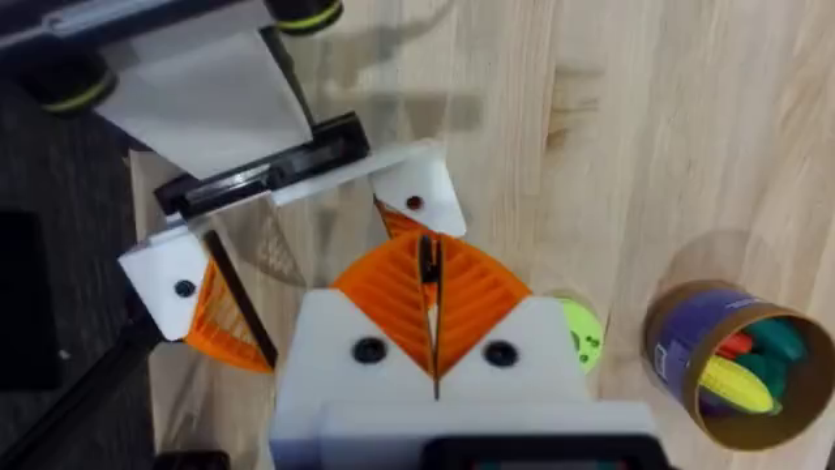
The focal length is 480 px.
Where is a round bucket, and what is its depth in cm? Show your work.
Pixel: (702, 311)
Edges: (705, 432), (762, 300)
Span in the image = √((762 − 705)² + (432 − 300)²) = 144 px
Actual span ≈ 13.7 cm
Distance = focal length × actual span ÷ span in the image = 480 × 13.7 ÷ 144 = 45.7 cm
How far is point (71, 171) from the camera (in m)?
1.154
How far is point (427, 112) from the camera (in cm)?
41.7
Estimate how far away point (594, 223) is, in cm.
46.3
